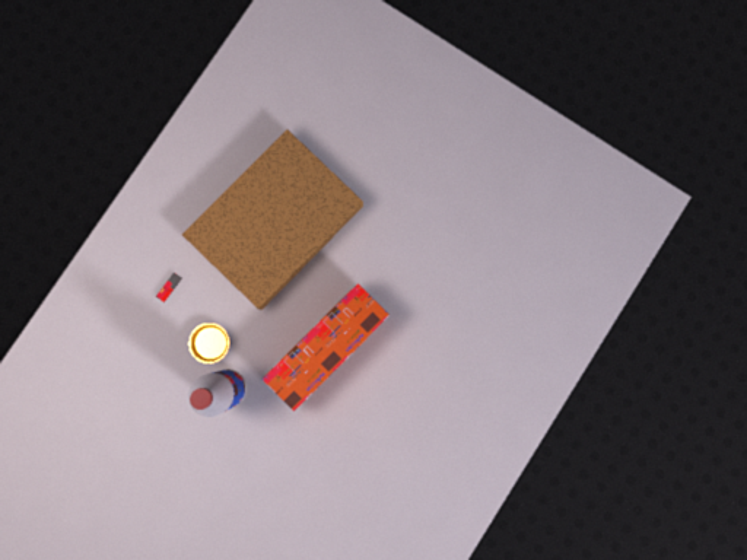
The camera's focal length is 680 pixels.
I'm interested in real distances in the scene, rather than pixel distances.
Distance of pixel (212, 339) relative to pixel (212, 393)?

193 mm

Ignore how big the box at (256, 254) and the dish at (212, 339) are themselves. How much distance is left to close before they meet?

66 mm

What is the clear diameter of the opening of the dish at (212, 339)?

63 mm

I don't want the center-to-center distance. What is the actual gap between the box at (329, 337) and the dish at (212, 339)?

78 mm

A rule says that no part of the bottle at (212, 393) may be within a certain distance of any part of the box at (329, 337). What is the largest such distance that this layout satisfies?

37 mm

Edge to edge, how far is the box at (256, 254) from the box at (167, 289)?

55 mm

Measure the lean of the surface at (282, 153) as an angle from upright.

90 deg

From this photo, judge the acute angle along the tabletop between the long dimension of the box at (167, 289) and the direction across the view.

54 deg

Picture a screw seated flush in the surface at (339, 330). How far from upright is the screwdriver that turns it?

0 deg

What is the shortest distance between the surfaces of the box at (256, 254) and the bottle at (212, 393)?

112 mm

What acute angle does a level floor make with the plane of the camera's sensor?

5 deg

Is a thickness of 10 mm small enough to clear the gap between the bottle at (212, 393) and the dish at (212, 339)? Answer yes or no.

yes

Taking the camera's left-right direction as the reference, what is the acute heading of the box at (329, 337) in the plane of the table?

45 deg

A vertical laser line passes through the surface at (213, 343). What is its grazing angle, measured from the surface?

90 deg

